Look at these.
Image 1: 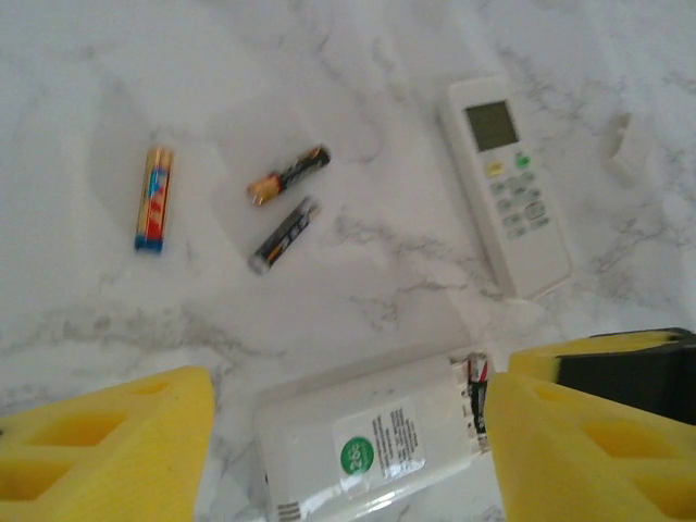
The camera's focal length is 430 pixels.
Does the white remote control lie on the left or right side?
Right.

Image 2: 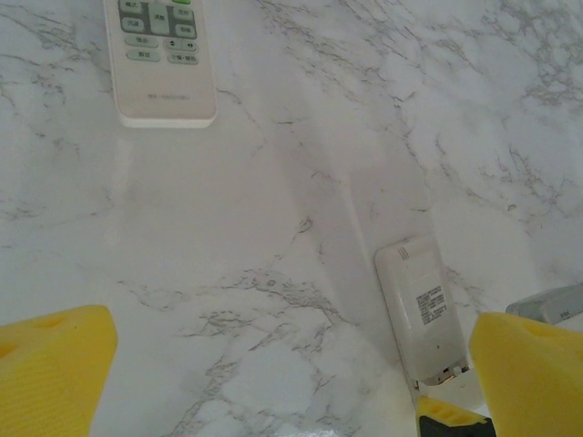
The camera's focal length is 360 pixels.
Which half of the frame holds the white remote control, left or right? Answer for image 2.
Left.

